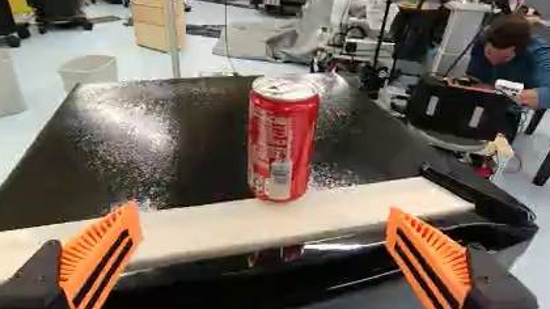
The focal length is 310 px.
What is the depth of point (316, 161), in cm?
35.1
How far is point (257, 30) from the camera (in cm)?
415.4
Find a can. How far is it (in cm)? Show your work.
Location: (283, 160)
Endpoints: (248, 135), (313, 143)
Apparent span = sqrt((313 - 248)^2 + (143 - 135)^2) = 65 px
True span ≈ 5.5 cm
Depth = focal length * true span / apparent span = 310 * 5.5 / 65 = 26.2 cm
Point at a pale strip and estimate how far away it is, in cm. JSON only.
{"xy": [168, 236], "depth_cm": 25.0}
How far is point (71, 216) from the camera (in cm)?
26.7
